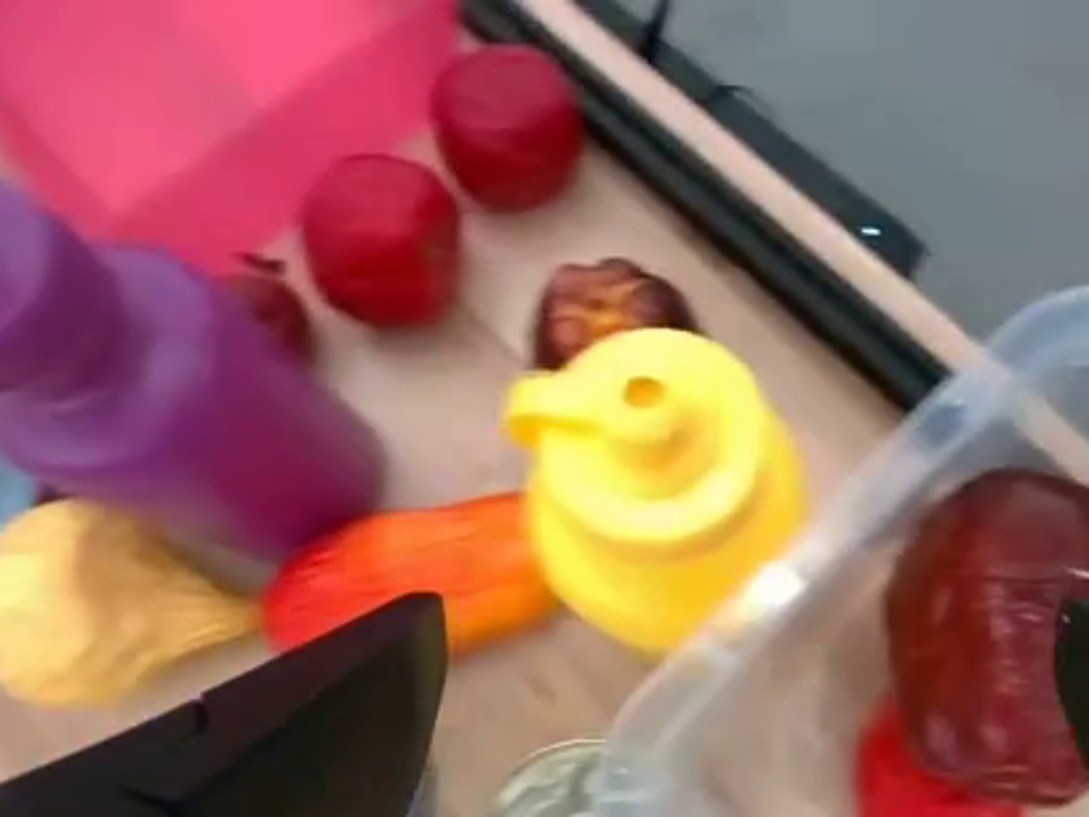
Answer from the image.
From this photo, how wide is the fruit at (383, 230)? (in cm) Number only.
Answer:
5.9
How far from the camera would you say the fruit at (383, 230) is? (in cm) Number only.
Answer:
32.4
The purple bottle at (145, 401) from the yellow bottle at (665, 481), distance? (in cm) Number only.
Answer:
15.4
